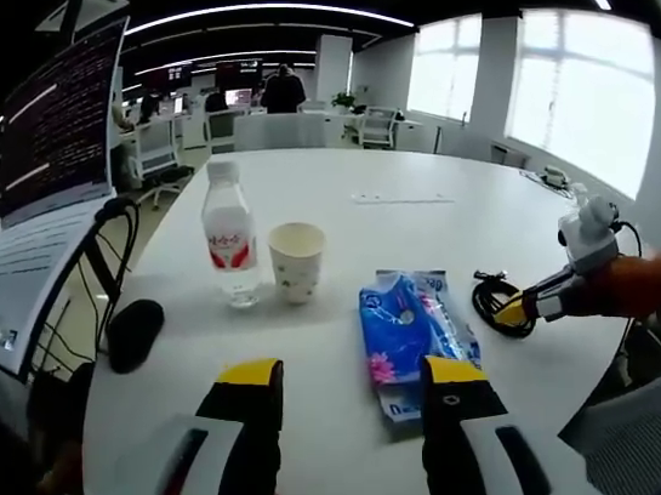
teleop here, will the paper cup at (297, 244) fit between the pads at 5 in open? Yes
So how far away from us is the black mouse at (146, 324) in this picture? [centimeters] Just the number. 21.6
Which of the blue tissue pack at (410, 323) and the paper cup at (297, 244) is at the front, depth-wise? blue tissue pack
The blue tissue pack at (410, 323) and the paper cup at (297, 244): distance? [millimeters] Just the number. 163
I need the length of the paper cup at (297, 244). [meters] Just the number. 0.097
